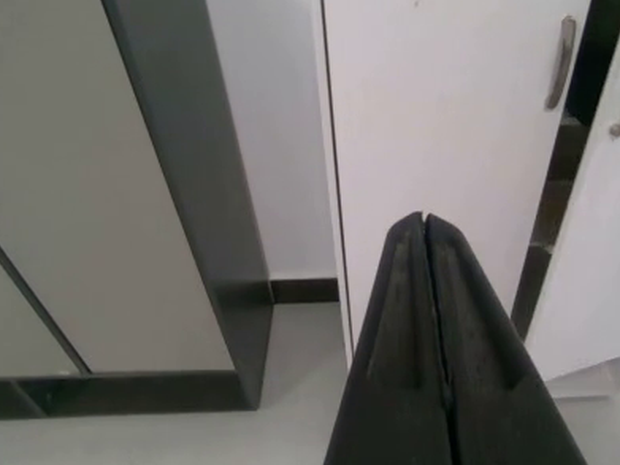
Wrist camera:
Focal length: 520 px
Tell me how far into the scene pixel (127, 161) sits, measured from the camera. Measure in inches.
26.8 inches.
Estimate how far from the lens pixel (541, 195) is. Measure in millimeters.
684 millimeters.
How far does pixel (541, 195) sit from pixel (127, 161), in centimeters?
53.5 centimeters.
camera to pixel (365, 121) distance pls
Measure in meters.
0.612 meters.
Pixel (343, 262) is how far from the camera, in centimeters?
77.1 centimeters.
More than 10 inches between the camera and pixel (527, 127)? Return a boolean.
True
